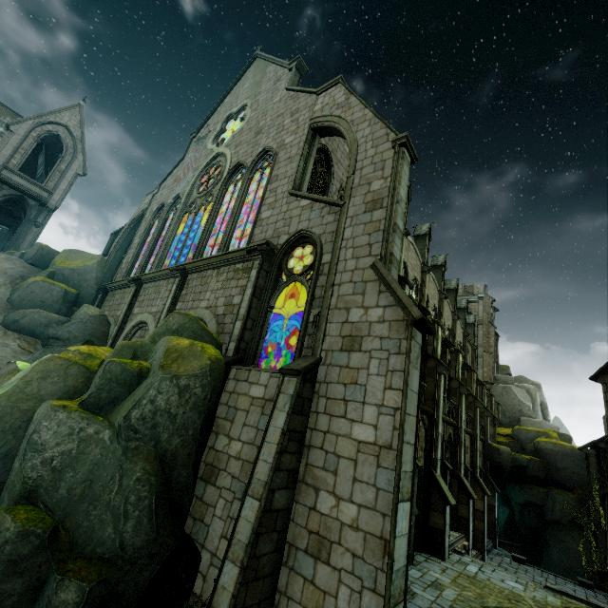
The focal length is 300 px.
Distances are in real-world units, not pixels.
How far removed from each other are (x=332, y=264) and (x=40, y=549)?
9.13 metres

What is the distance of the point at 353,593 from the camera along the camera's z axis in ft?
19.5

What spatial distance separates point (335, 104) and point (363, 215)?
7331mm

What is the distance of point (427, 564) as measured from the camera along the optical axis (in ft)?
44.4

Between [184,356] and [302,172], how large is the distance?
986 cm

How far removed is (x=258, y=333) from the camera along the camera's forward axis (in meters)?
10.7

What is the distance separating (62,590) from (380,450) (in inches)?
248

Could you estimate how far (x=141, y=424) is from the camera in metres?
7.17

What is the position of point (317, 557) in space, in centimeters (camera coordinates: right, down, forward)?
(30, 548, 658)

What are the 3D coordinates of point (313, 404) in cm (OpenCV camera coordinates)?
(24, 270, 820)

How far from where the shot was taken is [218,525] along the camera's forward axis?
744 centimetres

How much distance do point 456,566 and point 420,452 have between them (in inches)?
191

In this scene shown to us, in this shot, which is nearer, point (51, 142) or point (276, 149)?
point (276, 149)

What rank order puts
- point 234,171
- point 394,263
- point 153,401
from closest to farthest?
point 153,401
point 394,263
point 234,171

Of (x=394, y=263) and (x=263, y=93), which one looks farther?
(x=263, y=93)

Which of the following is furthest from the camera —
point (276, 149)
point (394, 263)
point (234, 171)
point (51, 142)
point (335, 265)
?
point (51, 142)

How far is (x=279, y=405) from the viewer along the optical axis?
779 centimetres

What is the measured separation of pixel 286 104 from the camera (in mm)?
17391

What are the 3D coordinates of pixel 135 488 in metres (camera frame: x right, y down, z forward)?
(-3.61, 3.96, 6.52)

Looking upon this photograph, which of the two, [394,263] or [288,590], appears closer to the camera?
[288,590]

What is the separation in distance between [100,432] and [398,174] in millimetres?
10893

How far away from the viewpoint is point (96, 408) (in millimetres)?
7656

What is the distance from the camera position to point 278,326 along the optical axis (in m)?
12.8
